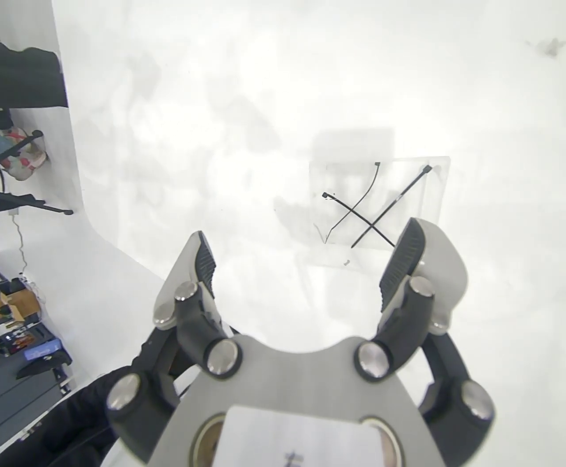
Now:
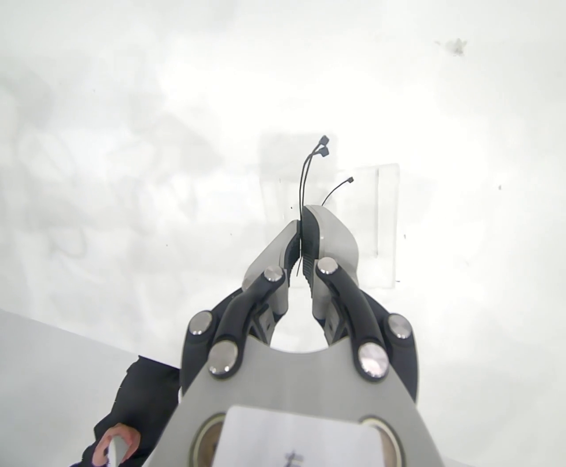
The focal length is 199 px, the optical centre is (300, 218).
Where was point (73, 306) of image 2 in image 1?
[147, 245]
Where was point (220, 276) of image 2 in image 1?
[260, 244]
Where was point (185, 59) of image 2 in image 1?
[264, 47]
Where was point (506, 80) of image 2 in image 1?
out of view
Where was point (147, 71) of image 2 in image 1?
[231, 57]
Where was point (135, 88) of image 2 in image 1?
[220, 71]
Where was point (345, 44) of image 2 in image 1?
[419, 38]
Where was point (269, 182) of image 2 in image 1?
[317, 168]
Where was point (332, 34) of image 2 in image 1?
[408, 28]
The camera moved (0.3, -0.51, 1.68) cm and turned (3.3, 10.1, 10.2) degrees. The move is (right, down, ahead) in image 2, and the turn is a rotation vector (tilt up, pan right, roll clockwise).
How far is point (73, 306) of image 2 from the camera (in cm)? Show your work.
Match in image 1: (147, 245)
Lens distortion: small
Without the rotation = (147, 245) rotated by (-3.3, -10.1, -10.2) degrees = (89, 298)
Parallax in x = 89 - 73 = 16 px
Pixels from centre = 89 - 300 = -211 px
Depth = (focal length * move right - pixels from centre * move ahead) / parallax = (199 * 0.3 - (-211) * 1.68) / 16 = (59.7 - (-354.48)) / 16 = 414.18 / 16 = 25.9 cm
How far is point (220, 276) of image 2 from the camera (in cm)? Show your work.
Match in image 1: (260, 244)
Lens distortion: small
Without the rotation = (260, 244) rotated by (-3.3, -10.1, -10.2) degrees = (228, 268)
Parallax in x = 228 - 220 = 8 px, too small to triangulate
Estimated depth ~ 21.6 cm
